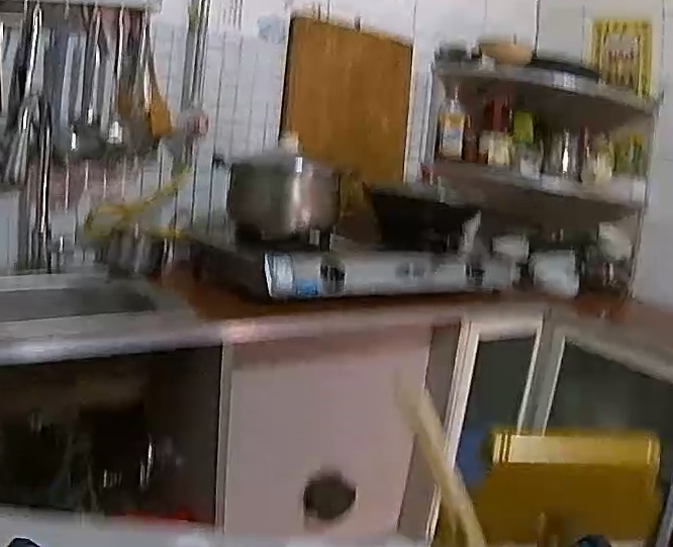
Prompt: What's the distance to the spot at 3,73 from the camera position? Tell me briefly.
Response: Seen from the camera, the spot at 3,73 lies at a depth of 3.9 ft.

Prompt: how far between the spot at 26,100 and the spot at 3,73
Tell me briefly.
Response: The spot at 3,73 lies at a distance from the spot at 26,100 of about 0.8 ft.

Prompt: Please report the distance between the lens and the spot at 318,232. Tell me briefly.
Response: Along the camera's viewing axis, the spot at 318,232 is 4.4 ft out.

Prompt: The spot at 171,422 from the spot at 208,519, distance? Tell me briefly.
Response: Taking depth into account, the spot at 171,422 and the spot at 208,519 are 0.7 ft apart.

